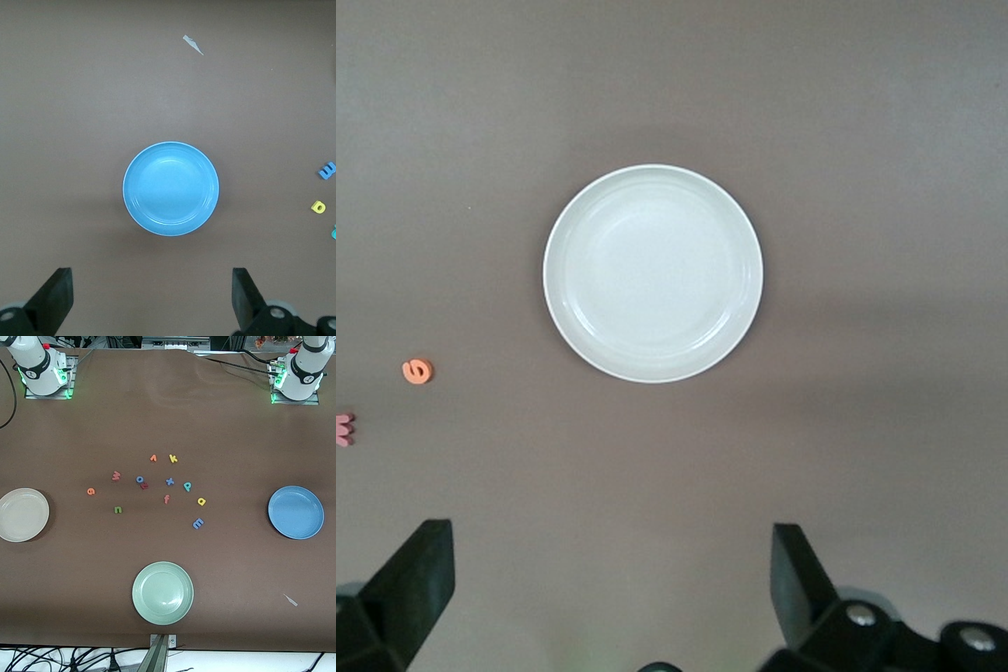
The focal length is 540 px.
Q: Say which is more distant from the camera: pixel (407, 57) or pixel (876, 423).
A: Pixel (876, 423).
Q: Say the depth of the beige plate located at (653, 273). In cm, please.
A: Roughly 50.9 centimetres.
Q: distance from camera to pixel (866, 372)? In cm, please.
A: Roughly 54.5 centimetres.
Q: What distance separates pixel (866, 372) from the beige plate located at (653, 273)? In cm, please.
A: Roughly 23.4 centimetres.
Q: am i right that pixel (617, 253) is further from camera than pixel (1007, 545)
Answer yes or no.
A: No.
Q: Along the viewing direction, how far away is pixel (503, 183)? In cm, please.
A: Roughly 48.7 centimetres.
